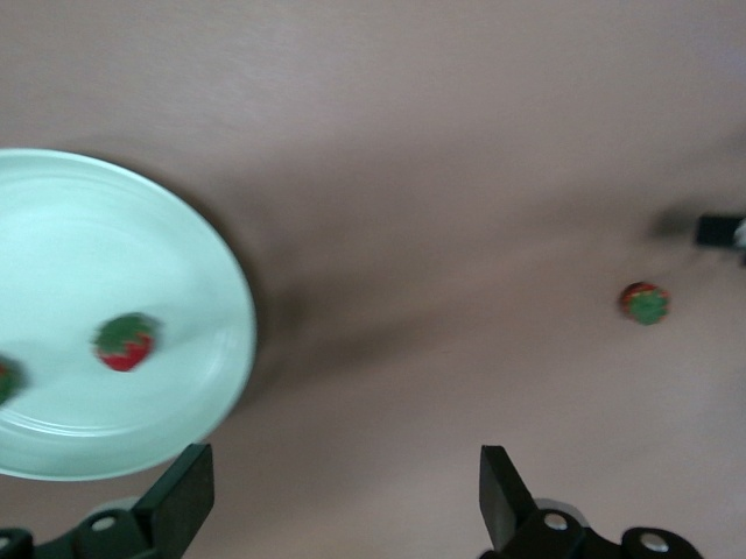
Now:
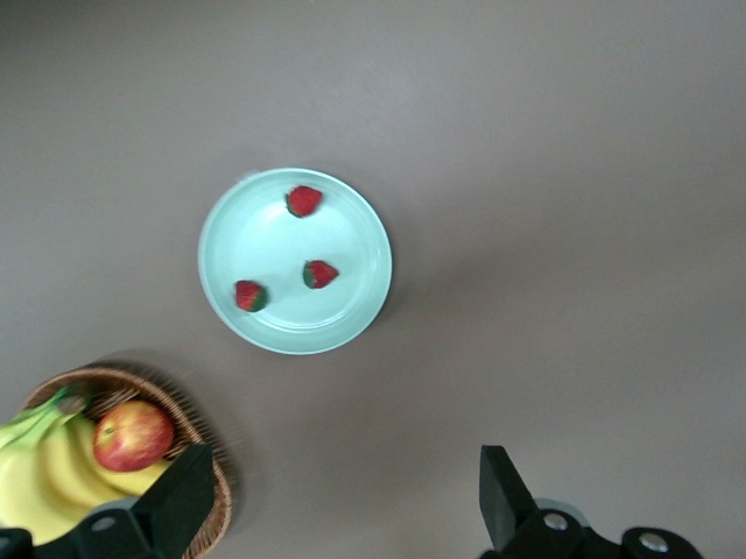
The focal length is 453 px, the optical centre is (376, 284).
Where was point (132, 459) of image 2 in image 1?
out of view
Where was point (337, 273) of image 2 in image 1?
[159, 338]
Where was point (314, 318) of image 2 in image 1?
[120, 411]
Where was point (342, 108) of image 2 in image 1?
[158, 41]
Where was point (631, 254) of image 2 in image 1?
[600, 302]
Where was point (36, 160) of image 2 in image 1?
out of view
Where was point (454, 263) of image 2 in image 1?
[358, 317]
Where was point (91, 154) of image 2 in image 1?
out of view
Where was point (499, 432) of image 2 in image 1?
[415, 538]
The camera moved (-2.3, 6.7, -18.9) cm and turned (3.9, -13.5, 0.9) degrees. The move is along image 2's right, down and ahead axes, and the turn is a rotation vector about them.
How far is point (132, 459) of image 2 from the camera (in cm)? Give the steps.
Same point in image 1: out of view, so can't triangulate
Depth: about 47.0 cm
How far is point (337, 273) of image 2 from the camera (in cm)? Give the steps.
Same point in image 1: (159, 338)
Lens distortion: small
Without the rotation = (159, 338) rotated by (-3.9, 13.5, -0.9) degrees = (278, 367)
Parallax in y = 367 - 273 = 94 px
Pixels from centre = 367 - 284 = 83 px
Depth = (focal length * move down - pixels from centre * move ahead) / parallax = (453 * 6.7 - 83 * (-18.9)) / 94 = (3035.1 - (-1568.7)) / 94 = 4603.8 / 94 = 49.0 cm
